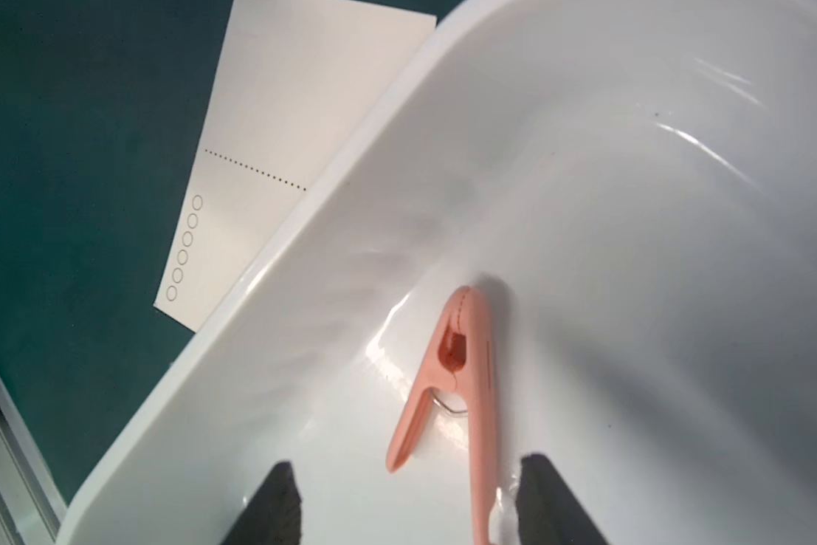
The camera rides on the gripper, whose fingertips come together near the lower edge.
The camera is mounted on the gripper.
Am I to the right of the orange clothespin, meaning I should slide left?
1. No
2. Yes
1
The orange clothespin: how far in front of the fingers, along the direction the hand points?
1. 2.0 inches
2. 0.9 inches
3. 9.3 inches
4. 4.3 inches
1
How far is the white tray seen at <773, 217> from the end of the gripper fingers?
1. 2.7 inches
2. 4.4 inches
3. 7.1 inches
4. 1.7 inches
2
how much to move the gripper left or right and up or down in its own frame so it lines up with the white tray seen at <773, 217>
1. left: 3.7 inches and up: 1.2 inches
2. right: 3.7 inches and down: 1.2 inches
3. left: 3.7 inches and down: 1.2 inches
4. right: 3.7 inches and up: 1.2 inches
4
